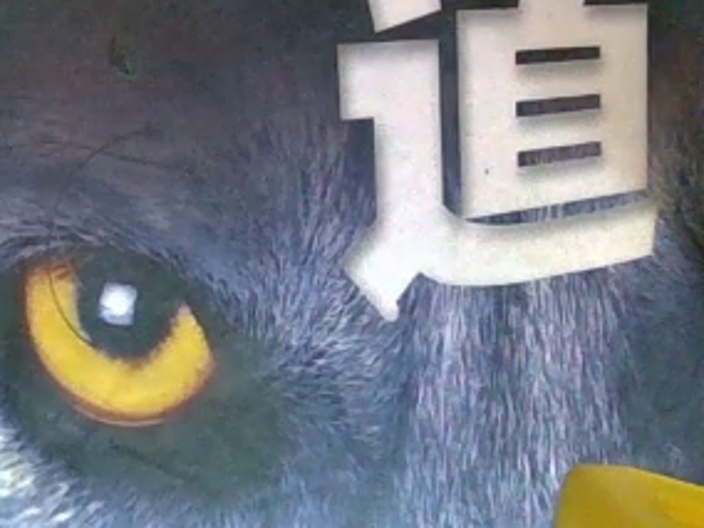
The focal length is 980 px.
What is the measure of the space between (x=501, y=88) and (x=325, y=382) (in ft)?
0.12

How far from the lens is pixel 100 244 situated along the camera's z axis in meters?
0.09

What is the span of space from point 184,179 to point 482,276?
4.0 centimetres

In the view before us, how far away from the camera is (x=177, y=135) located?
8.7 cm

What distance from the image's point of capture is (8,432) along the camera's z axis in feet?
0.27

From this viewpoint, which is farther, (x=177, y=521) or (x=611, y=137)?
(x=611, y=137)

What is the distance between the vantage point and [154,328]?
0.09 m

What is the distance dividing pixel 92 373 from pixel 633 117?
0.243 feet

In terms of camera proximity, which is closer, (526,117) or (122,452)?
(122,452)

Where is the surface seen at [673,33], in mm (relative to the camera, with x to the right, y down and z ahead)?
(40, -29, 128)

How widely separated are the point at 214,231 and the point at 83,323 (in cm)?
1.5

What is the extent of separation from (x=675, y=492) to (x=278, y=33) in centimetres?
5.3

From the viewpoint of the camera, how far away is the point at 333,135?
98 mm

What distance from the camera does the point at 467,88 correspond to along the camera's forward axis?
0.353 feet

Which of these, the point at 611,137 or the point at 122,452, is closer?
the point at 122,452

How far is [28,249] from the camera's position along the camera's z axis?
0.08 metres

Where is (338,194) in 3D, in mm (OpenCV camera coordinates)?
(-2, -7, 99)

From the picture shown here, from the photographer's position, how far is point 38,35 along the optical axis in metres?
0.08

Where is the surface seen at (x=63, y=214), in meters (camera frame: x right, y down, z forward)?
(-0.025, -0.004, 0.082)

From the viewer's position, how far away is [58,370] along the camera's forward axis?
8.5 cm

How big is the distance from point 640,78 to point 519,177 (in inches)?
0.93
